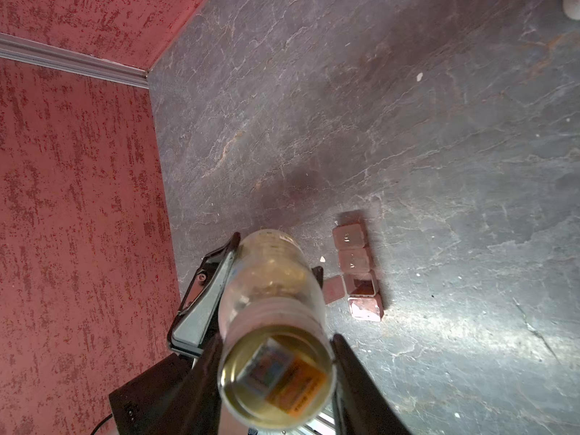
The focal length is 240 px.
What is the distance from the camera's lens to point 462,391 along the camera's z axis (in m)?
0.28

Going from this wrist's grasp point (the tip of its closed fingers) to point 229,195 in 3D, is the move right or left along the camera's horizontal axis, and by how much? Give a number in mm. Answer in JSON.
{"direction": "left", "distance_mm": 119}

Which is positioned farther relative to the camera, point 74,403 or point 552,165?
point 74,403

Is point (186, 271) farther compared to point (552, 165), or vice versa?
point (186, 271)

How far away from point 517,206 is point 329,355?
9.77 inches

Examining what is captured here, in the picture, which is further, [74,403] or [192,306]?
[74,403]

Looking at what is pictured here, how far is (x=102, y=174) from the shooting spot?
62.3 centimetres

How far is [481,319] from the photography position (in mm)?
262

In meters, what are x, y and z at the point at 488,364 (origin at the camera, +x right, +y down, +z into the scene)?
(0.200, 0.139, 0.264)

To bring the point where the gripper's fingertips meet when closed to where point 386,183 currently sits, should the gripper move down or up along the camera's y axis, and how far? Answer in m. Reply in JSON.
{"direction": "up", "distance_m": 0.087}

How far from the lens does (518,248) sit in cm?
23.7

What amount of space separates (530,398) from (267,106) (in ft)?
1.47

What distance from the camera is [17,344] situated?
1.612 ft

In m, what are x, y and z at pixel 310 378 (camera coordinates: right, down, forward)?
(0.006, 0.049, 0.082)

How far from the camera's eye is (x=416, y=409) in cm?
31.6

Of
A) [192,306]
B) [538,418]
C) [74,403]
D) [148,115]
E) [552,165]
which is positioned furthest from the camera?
[148,115]

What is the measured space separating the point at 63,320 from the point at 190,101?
571 mm

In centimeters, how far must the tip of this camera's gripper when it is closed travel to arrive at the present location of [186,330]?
9.6

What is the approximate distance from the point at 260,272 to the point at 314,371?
4.0 cm

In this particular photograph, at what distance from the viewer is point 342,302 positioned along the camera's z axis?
1.188 ft

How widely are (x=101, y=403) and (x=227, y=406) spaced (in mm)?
795

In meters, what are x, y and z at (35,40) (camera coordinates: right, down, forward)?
(-0.575, -0.375, 0.504)

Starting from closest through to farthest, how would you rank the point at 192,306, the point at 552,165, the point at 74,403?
the point at 192,306 → the point at 552,165 → the point at 74,403

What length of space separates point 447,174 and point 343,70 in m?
0.17

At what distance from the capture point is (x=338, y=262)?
35.7 cm

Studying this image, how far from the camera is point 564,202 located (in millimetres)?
215

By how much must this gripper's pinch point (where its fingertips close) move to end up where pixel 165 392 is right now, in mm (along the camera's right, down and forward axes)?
(-100, 93, 113)
